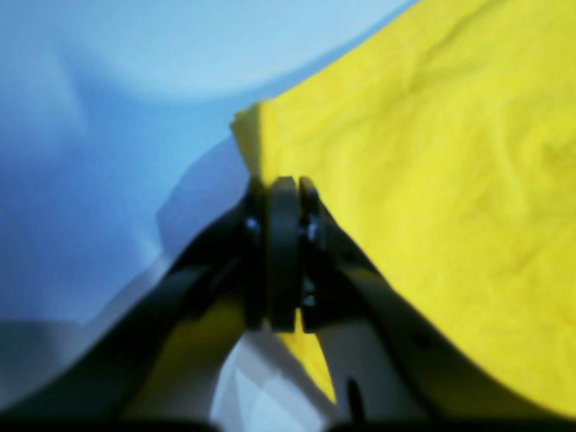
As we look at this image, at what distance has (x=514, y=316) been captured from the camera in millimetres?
161

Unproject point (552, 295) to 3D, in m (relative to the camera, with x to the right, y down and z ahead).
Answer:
(0.118, 0.036, 0.164)

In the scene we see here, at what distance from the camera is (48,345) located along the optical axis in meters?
0.14

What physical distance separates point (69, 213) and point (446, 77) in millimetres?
185

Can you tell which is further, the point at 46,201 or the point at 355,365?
the point at 46,201

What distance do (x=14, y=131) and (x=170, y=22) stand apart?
3.49 inches

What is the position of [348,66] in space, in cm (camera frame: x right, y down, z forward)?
(2.9, -7.1, 17.5)

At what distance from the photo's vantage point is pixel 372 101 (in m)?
0.17

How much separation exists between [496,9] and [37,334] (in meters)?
0.27

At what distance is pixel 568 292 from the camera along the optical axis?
166 mm

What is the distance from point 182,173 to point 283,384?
0.10 m

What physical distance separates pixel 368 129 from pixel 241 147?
58 millimetres

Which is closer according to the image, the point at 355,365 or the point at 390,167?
the point at 355,365

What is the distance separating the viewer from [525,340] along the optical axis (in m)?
0.16

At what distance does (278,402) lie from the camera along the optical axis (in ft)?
0.47

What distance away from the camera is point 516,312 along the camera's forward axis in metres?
0.16

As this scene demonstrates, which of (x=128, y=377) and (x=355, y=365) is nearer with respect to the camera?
(x=128, y=377)

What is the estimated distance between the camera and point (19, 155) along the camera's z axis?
0.515 ft

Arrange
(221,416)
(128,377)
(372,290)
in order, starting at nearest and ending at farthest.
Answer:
(128,377)
(372,290)
(221,416)

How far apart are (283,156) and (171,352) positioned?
111 millimetres

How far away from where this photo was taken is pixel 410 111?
171mm

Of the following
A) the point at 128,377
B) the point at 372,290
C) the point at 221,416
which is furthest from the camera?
the point at 221,416

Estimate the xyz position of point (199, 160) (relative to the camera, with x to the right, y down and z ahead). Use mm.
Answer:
(-40, -25, 162)
